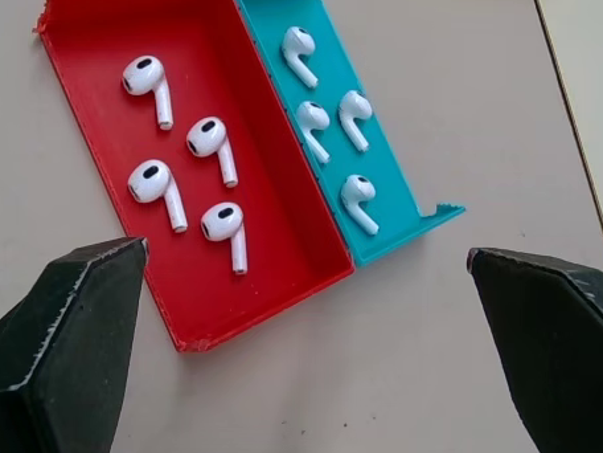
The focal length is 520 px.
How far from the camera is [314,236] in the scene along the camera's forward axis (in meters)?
0.223

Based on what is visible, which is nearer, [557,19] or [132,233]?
[132,233]

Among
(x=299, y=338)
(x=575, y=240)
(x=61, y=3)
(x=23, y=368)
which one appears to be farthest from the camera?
(x=575, y=240)

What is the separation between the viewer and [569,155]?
1.145 feet

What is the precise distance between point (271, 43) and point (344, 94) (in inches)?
1.76

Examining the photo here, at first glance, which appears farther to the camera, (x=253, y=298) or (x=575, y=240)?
(x=575, y=240)

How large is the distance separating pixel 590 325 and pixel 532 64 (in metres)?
0.334

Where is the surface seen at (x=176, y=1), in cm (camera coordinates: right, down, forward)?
(-5.4, -9.8, 22.5)

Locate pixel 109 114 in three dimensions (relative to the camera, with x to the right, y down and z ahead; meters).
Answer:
(-0.078, -0.046, 0.210)

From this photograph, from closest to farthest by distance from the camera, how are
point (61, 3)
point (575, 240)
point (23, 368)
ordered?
point (23, 368)
point (61, 3)
point (575, 240)

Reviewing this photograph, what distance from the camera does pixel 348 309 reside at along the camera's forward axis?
0.240 meters

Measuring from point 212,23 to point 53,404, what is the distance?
204 mm

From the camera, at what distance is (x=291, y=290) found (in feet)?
0.738

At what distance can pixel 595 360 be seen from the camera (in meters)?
0.069

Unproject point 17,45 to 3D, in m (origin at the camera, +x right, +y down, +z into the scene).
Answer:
(-0.113, -0.072, 0.202)

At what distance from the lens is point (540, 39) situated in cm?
36.9

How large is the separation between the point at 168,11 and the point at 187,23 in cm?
1.0

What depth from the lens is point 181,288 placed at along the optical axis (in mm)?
207

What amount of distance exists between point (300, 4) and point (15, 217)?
0.173 meters

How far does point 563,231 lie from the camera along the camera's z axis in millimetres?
326

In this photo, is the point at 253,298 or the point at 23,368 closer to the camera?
the point at 23,368

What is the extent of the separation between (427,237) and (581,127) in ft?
0.562

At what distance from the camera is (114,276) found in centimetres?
8.2
